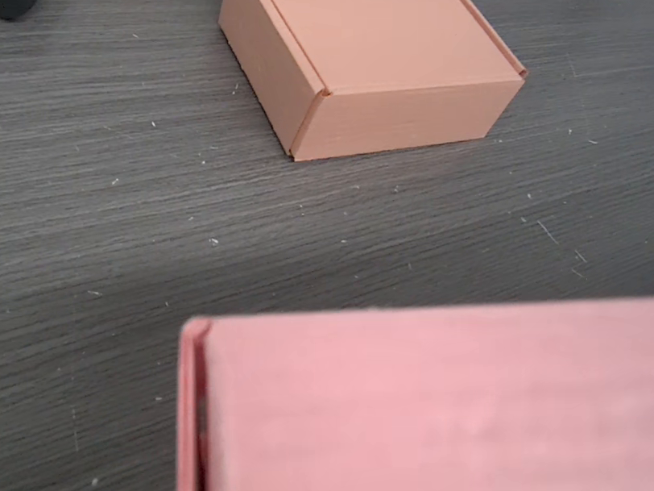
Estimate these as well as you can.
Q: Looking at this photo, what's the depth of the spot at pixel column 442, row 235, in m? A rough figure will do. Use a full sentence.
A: Along the camera's viewing axis, the spot at pixel column 442, row 235 is 0.32 metres out.
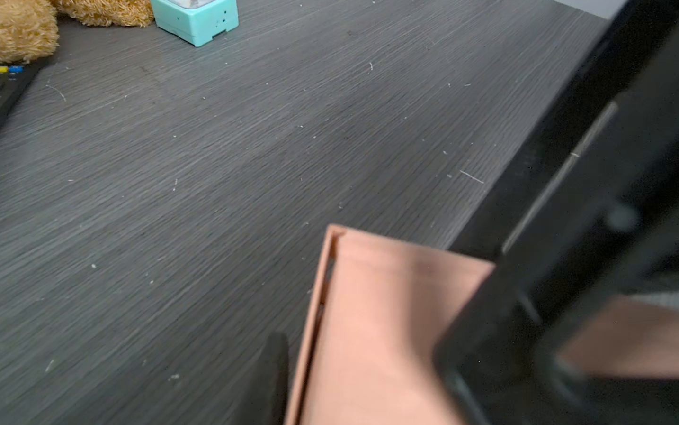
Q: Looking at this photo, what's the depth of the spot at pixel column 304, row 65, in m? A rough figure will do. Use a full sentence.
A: Along the camera's viewing axis, the spot at pixel column 304, row 65 is 0.28 metres out.
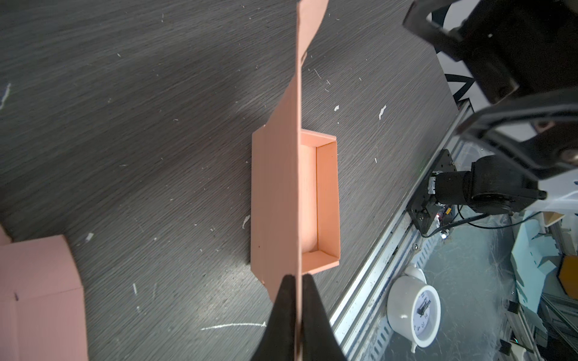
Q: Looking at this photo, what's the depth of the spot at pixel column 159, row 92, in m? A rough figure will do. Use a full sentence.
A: Along the camera's viewing axis, the spot at pixel column 159, row 92 is 0.20 metres out.
